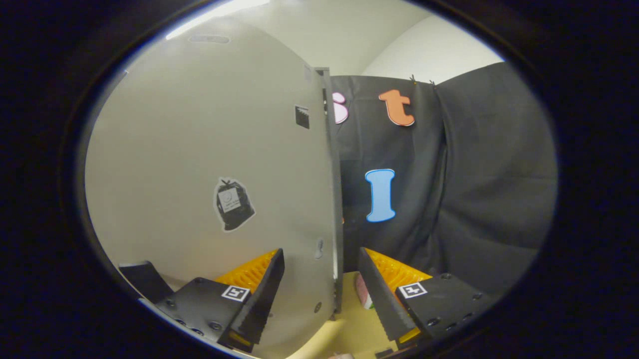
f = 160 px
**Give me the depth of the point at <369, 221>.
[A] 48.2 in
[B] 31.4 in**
B

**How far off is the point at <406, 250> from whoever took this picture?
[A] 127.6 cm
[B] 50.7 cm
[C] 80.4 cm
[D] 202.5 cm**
C

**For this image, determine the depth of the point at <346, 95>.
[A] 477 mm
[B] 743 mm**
B

